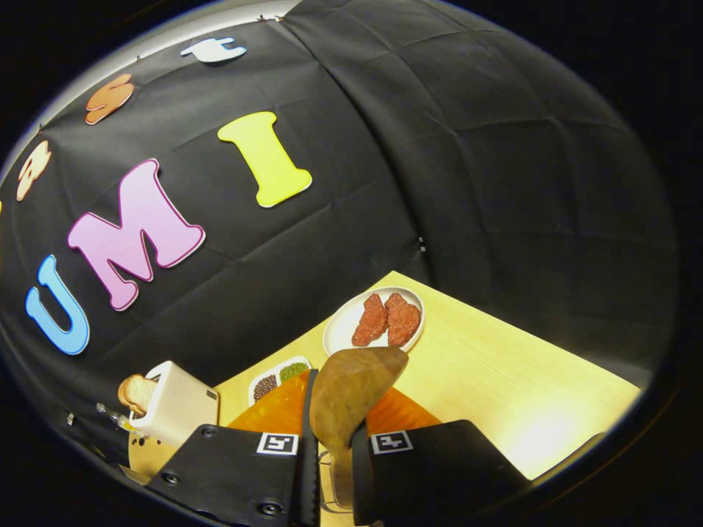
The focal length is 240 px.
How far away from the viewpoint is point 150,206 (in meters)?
0.393

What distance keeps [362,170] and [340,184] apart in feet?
0.333

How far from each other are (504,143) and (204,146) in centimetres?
78.3

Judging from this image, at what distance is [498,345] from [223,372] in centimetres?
68.1

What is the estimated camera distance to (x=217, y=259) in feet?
1.673

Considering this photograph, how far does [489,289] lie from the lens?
0.725 metres

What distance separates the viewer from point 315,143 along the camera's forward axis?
1.953 ft

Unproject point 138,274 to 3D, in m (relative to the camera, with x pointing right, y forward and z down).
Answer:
(-0.516, 0.395, 0.025)

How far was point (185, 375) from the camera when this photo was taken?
1.178 ft

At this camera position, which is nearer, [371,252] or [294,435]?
[294,435]

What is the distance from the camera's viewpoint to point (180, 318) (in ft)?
1.535

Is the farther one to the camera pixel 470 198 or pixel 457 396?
pixel 470 198

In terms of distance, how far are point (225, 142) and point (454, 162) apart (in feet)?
2.096

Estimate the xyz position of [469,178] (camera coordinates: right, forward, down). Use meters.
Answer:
(0.349, 0.584, -0.279)

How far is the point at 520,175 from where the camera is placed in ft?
1.529

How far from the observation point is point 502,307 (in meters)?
0.712

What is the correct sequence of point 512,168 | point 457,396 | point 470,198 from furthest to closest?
point 470,198, point 512,168, point 457,396

